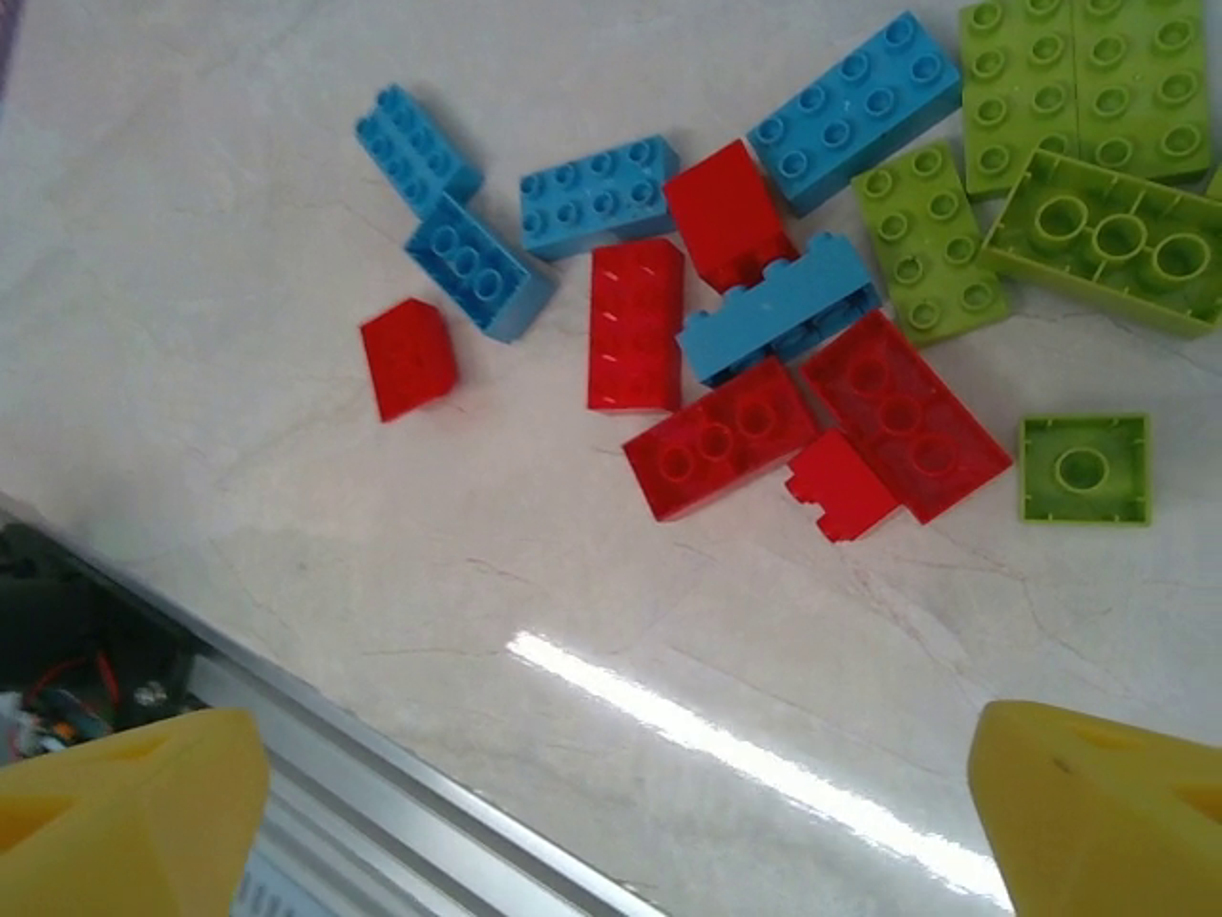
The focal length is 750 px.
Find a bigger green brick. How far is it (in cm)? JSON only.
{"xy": [913, 201], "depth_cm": 24.8}
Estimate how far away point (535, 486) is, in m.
0.32
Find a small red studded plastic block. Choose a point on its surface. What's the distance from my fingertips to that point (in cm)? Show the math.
Where the fingertips would meet: at (614, 744), depth ≈ 9.3 cm
Small red studded plastic block: at (739, 430), depth ≈ 25.9 cm
Forward = object depth - fingertip depth = 25.9 - 9.3 = 16.6 cm
Right of the fingertips ≈ 4.6 cm
Down from the fingertips ≈ -4.6 cm
Straight-line distance = √(forward² + right² + down²) = √(16.6² + 4.6² + (-4.6)²) = 17.8 cm
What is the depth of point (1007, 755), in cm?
8.5
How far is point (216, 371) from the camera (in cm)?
41.3
